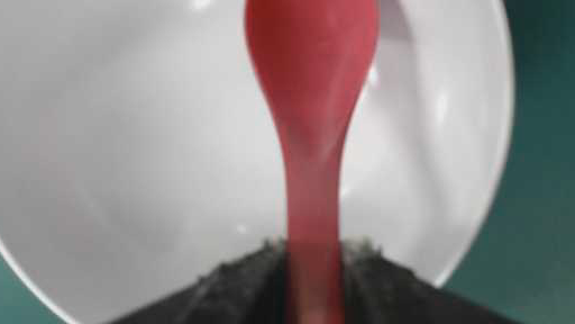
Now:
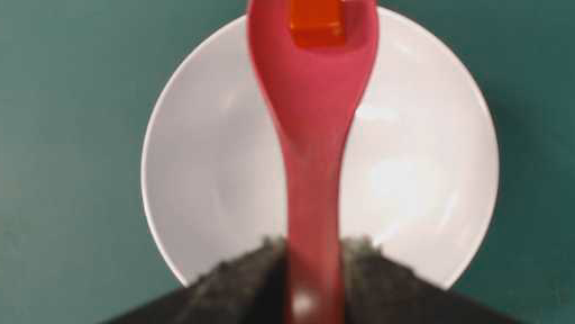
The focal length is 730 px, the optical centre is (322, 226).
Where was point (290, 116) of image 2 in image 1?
moved
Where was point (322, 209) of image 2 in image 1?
moved
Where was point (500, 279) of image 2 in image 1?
[538, 167]
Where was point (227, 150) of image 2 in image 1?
[100, 68]
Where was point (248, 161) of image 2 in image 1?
[139, 74]
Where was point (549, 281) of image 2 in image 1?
out of view
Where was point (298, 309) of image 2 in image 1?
moved
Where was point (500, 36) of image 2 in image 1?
out of view
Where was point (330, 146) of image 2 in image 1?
moved
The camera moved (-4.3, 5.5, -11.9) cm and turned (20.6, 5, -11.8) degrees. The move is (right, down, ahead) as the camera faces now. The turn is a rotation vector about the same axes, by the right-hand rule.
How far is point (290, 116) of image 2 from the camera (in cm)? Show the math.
In image 1: it moved, so can't triangulate
Estimated depth: about 16.5 cm
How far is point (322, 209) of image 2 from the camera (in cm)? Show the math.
In image 1: it moved, so can't triangulate
Estimated depth: about 15.9 cm
